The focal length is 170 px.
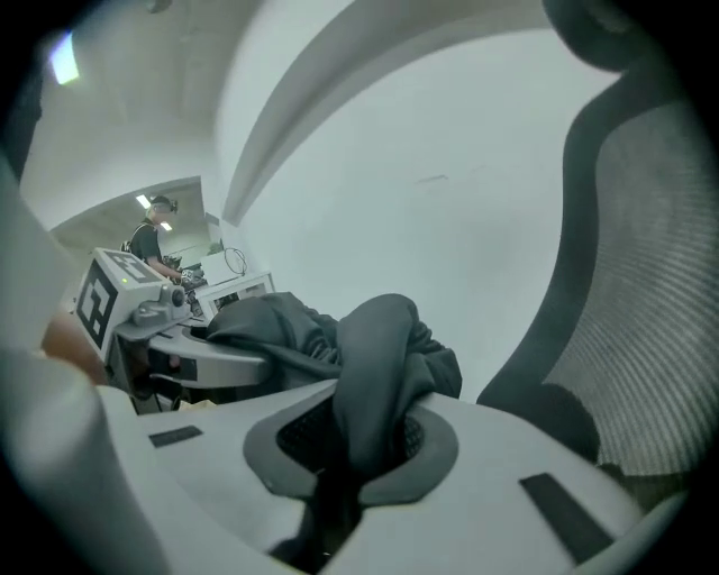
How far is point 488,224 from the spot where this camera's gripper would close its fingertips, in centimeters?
38.1

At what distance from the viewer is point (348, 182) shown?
1.600 feet

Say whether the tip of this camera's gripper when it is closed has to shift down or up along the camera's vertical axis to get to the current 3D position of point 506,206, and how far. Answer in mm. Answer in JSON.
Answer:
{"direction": "up", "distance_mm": 219}

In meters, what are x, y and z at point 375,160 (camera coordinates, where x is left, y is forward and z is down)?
(-0.043, 0.401, -0.357)

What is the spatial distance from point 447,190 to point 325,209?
0.436 metres

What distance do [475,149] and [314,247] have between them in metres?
0.663

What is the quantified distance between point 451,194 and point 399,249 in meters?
0.193

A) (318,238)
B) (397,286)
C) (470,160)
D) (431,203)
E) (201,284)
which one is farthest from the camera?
(201,284)

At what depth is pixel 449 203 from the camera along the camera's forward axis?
33.1 cm

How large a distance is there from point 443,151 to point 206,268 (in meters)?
1.588

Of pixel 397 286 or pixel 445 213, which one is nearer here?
pixel 445 213

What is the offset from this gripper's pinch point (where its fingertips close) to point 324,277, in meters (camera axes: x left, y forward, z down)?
(0.156, 0.648, -0.104)

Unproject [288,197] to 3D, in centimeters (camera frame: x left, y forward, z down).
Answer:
(35.5, 74.1, -45.5)

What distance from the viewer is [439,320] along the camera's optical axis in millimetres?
444

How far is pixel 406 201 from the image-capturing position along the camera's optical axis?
39.6 cm

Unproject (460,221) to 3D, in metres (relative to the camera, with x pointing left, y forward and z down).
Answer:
(-0.221, 0.330, -0.150)

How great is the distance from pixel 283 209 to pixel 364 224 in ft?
1.826

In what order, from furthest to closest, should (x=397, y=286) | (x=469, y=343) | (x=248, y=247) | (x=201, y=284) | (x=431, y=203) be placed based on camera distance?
(x=248, y=247), (x=201, y=284), (x=397, y=286), (x=469, y=343), (x=431, y=203)

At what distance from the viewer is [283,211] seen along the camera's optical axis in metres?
0.813

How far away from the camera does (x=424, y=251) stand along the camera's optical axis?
1.355 ft

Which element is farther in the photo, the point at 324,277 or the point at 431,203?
the point at 324,277

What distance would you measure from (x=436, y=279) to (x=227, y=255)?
5.011 ft

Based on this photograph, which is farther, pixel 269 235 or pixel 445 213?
pixel 269 235

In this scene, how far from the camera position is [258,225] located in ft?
3.700

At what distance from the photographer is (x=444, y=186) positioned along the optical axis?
0.324 m

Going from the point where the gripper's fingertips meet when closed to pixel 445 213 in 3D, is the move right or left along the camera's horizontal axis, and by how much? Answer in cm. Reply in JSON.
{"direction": "right", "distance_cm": 20.1}

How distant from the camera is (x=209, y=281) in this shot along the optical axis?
3.525 ft
